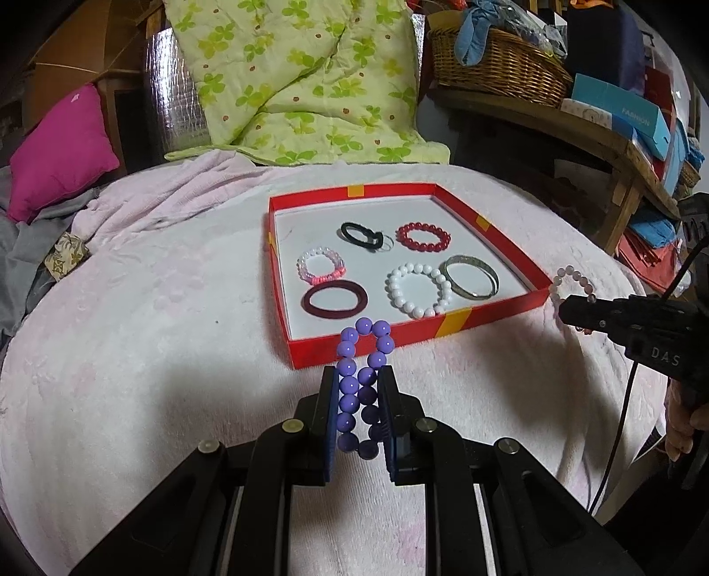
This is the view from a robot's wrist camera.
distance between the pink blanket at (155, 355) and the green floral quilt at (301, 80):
90.0 cm
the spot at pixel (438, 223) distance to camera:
34.9 cm
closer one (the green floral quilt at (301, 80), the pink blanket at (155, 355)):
the pink blanket
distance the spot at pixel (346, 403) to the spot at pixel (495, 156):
118.4 cm
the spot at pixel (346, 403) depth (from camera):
11.4 cm
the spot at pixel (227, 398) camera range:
17.1 cm
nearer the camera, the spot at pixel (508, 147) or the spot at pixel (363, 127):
the spot at pixel (363, 127)
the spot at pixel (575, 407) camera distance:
16.0 cm
